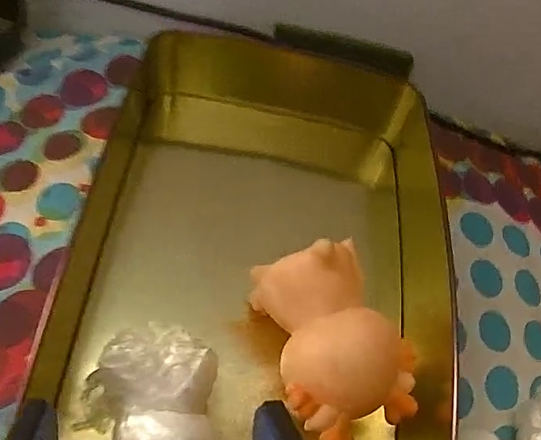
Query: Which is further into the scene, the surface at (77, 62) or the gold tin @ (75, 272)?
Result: The surface at (77, 62) lies farther out.
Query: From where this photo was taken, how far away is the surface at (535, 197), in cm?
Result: The surface at (535, 197) sits about 32.1 centimetres away.
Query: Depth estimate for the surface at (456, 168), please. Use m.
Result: Approximately 0.317 metres.
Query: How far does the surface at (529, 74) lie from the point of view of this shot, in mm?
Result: It's roughly 311 millimetres from the lens.
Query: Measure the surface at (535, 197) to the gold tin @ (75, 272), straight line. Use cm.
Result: Just about 31.3 centimetres.
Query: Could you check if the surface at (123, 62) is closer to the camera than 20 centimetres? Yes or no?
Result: No
